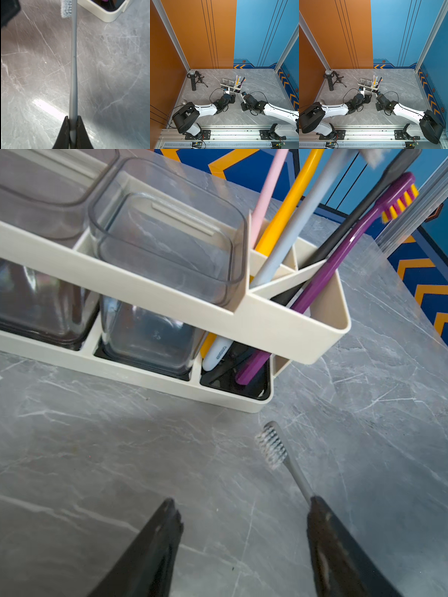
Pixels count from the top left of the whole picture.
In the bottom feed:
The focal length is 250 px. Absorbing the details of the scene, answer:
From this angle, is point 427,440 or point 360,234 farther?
point 427,440

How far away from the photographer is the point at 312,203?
0.484ft

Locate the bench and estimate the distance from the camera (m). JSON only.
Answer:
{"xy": [48, 440], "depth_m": 0.167}

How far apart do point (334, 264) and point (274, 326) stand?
77mm

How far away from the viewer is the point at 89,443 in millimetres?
174

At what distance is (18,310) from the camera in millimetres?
165

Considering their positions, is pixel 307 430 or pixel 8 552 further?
pixel 307 430

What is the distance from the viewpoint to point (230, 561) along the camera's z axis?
0.169m

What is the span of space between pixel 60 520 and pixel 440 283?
76.4 cm

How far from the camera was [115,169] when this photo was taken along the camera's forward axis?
146 millimetres

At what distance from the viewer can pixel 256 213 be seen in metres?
0.161

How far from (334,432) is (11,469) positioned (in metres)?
0.257

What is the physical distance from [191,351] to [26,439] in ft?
0.368

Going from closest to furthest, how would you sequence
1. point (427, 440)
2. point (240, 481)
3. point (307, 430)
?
point (240, 481), point (307, 430), point (427, 440)

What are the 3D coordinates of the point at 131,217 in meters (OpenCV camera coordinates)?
(-0.052, -0.083, 0.147)

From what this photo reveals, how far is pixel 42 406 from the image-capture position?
0.174 metres

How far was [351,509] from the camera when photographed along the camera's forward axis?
8.64 inches

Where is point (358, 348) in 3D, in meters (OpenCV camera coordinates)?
(0.195, -0.033, 0.345)
